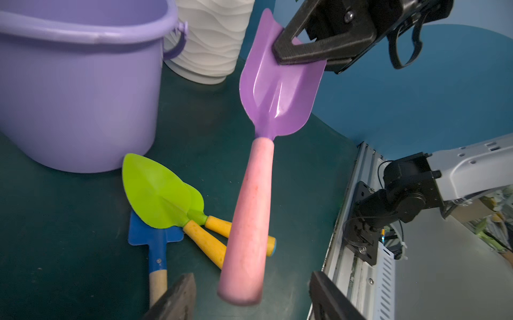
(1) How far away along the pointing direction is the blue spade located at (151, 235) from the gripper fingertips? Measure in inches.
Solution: 3.7 inches ahead.
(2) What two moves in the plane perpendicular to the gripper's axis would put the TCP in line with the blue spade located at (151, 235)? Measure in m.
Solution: The sideways and vertical offset from the gripper's axis to the blue spade located at (151, 235) is 0.120 meters to the left and 0.070 meters down.
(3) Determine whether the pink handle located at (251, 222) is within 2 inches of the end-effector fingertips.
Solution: yes
